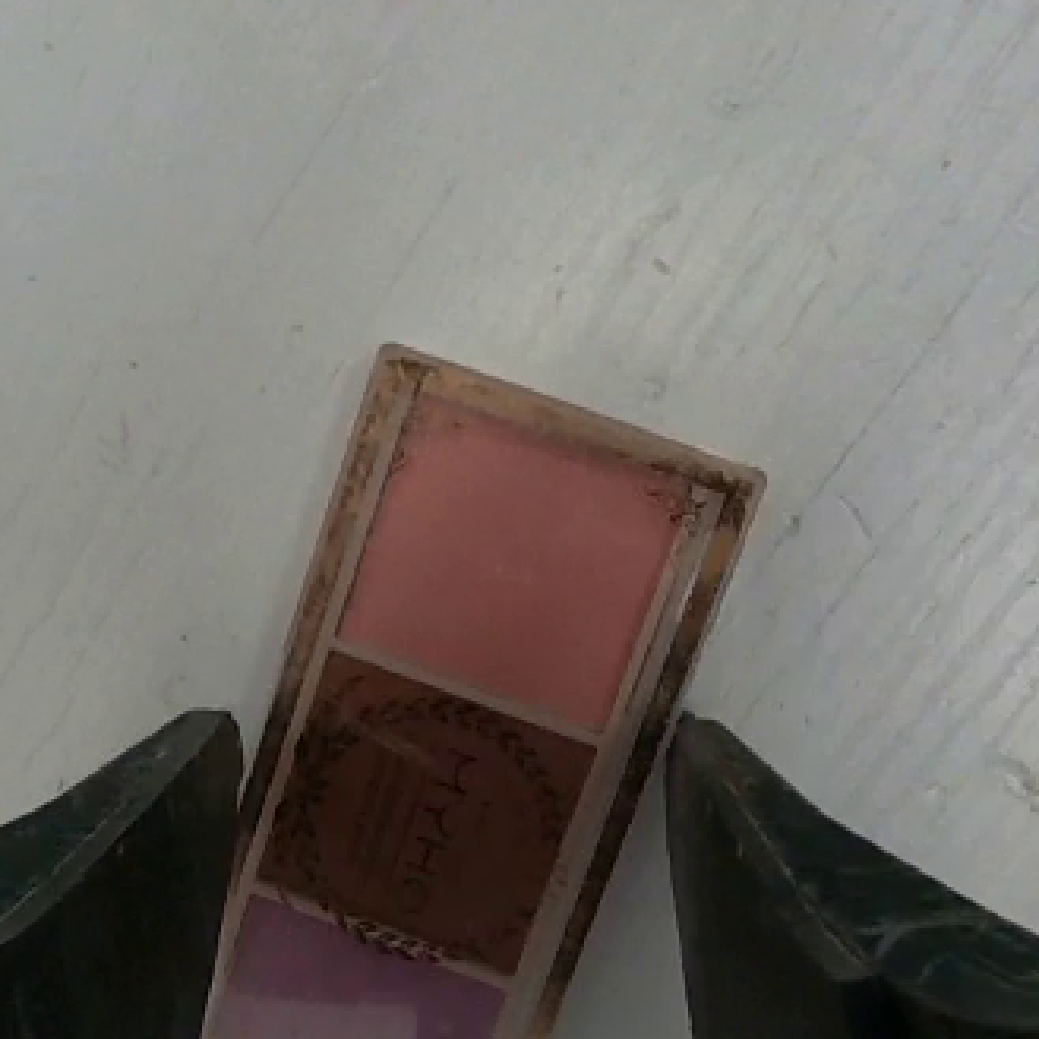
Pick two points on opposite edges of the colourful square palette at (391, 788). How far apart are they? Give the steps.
Physical size ≈ 4.6 cm
Edges: (264, 742), (608, 866)
Apparent size = √((608 − 264)² + (866 − 742)²) = 366 px
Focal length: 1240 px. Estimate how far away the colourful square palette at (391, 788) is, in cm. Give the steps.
Depth = focal length × physical size ÷ apparent size = 1240 × 4.6 ÷ 366 = 15.6 cm
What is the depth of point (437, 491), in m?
0.151
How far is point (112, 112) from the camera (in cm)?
15.1
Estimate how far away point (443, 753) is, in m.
0.155
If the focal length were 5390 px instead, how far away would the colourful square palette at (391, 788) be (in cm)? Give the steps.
Depth = focal length × physical size ÷ apparent size = 5390 × 4.6 ÷ 366 = 67.7 cm
